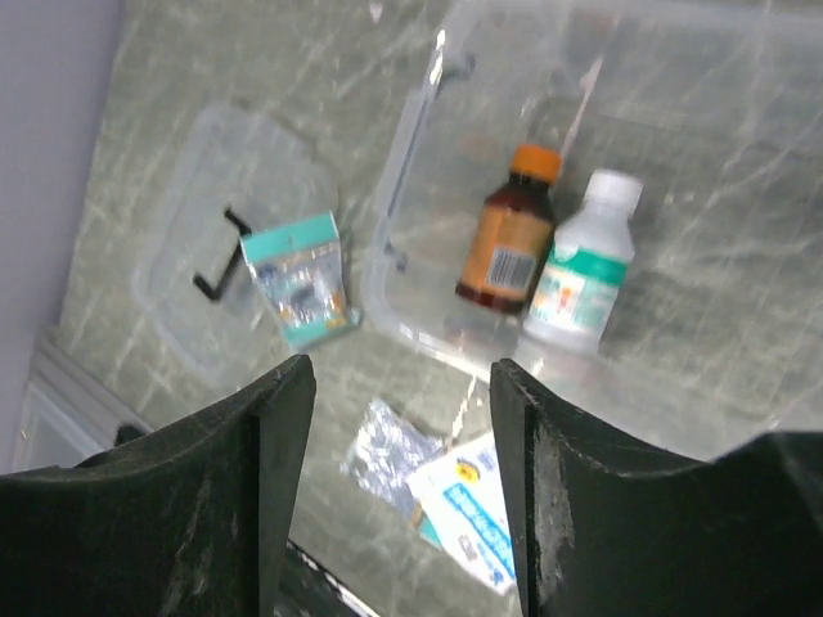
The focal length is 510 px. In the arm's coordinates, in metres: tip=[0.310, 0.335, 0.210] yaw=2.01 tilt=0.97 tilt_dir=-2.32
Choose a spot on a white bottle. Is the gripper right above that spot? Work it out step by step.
White bottle: pixel (593, 251)
Where the gripper would land: (549, 333)
Gap right in the image ~ 0.023 m
Gap up in the image ~ 0.045 m
Image right, in the arm's axes = (cos(yaw), sin(yaw)) = (cos(2.01), sin(2.01)) = (-0.425, 0.905)
Image up, in the arm's axes = (-sin(yaw), cos(yaw)) = (-0.905, -0.425)
Move = gap right * image right + gap up * image up = 0.023 * (-0.425, 0.905) + 0.045 * (-0.905, -0.425) = (-0.050, 0.002) m
Target = tip + move = (0.310, 0.335) + (-0.050, 0.002) = (0.260, 0.337) m
Length of the move = sqrt((-0.050)**2 + 0.002**2) = 0.050 m
Lined up (within 0.02 m)? 0.050 >= 0.02, so no
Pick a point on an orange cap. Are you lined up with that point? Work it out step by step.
Orange cap: pixel (535, 161)
Where the gripper would land: (549, 333)
Gap right in the image ~ -0.010 m
Gap up in the image ~ 0.100 m
Image right, in the arm's axes = (cos(yaw), sin(yaw)) = (cos(2.01), sin(2.01)) = (-0.425, 0.905)
Image up, in the arm's axes = (-sin(yaw), cos(yaw)) = (-0.905, -0.425)
Move = gap right * image right + gap up * image up = -0.010 * (-0.425, 0.905) + 0.100 * (-0.905, -0.425) = (-0.086, -0.052) m
Target = tip + move = (0.310, 0.335) + (-0.086, -0.052) = (0.224, 0.283) m
Length of the move = sqrt((-0.086)**2 + (-0.052)**2) = 0.100 m
Lined up (within 0.02 m)? 0.100 >= 0.02, so no
